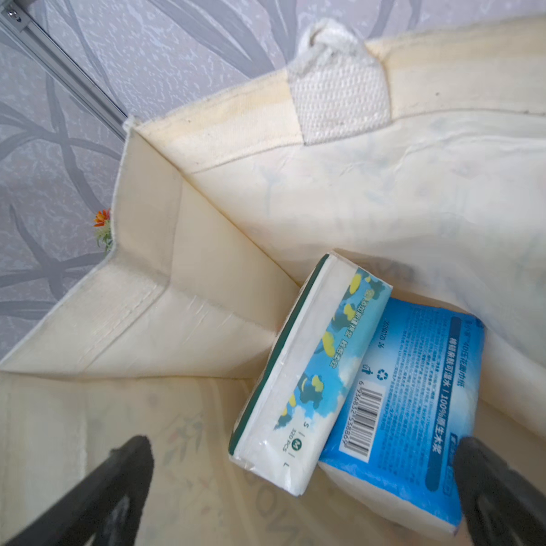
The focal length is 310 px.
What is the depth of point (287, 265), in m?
0.26
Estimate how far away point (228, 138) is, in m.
0.14
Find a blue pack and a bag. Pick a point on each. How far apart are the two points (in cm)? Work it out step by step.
Blue pack: pixel (406, 417), depth ≈ 19.8 cm
Bag: pixel (518, 164), depth ≈ 11.3 cm
Difference in the image plane ≈ 12.5 cm
Depth difference = 19.8 − 11.3 = 8.5 cm
Straight-line distance = √(difference in the image plane² + depth difference²) = √(12.5² + 8.5²) = 15.1 cm
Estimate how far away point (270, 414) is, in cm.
19.5
